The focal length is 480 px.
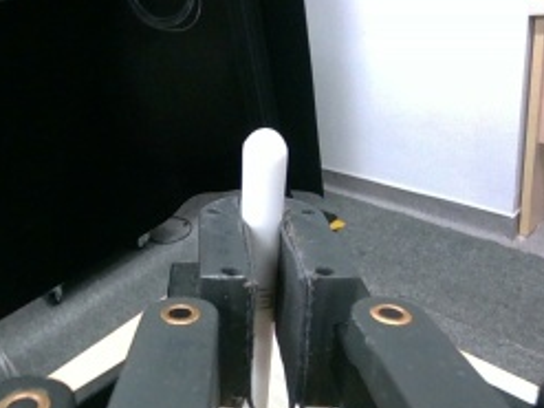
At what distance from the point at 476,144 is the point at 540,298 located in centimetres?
47.8

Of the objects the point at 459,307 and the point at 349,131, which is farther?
the point at 349,131

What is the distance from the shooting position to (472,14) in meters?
1.368

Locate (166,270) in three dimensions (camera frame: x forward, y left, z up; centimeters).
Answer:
(166.8, 37.8, -23.4)

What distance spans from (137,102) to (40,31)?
0.373 meters

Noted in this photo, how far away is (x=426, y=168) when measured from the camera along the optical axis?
1704mm

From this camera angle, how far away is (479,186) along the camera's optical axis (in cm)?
159.0

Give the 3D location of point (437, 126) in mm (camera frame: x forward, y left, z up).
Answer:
(1600, -519, 246)

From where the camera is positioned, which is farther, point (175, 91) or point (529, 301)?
point (175, 91)

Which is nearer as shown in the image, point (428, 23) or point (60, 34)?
point (60, 34)

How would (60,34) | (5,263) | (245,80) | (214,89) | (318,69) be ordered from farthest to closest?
(318,69) → (214,89) → (245,80) → (5,263) → (60,34)

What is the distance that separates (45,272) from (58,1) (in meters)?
0.826

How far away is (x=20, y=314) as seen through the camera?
1568 mm

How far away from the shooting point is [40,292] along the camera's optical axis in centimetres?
149.1

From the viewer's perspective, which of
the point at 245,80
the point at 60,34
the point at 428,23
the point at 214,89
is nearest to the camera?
the point at 60,34

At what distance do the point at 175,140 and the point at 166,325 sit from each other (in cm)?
166.9

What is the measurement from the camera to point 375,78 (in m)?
1.681

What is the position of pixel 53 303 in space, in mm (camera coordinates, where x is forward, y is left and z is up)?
(1599, 766, -348)

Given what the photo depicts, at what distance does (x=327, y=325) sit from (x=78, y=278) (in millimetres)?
1797

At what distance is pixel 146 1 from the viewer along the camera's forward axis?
142.5cm

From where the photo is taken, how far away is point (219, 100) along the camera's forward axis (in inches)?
69.08

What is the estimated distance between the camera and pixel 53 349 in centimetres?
139.0

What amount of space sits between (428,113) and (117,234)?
1.115 m
